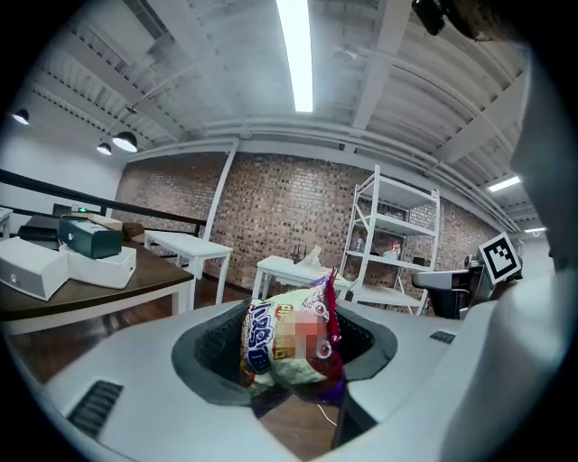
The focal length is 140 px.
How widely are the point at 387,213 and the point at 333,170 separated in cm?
106.1

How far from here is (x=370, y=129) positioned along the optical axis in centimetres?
166.4

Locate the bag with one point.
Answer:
[289, 346]

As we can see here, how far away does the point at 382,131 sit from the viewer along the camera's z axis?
5.270ft

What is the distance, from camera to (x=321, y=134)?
1.658 m

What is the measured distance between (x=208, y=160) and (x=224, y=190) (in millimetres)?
887

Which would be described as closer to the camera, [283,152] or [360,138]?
[360,138]

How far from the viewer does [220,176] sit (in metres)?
2.230

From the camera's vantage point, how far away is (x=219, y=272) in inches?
81.44

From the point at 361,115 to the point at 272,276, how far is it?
2428 millimetres

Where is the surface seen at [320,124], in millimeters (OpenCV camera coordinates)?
(415, -1395, 1482)

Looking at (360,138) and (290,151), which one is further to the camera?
(290,151)

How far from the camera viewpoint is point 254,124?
71.97 inches

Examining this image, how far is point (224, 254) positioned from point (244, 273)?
2.609 ft

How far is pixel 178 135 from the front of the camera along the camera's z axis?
2.267 meters

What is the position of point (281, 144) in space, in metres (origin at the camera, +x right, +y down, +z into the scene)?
(-0.116, -1.489, 2.115)

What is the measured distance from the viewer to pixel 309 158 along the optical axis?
6.674 feet
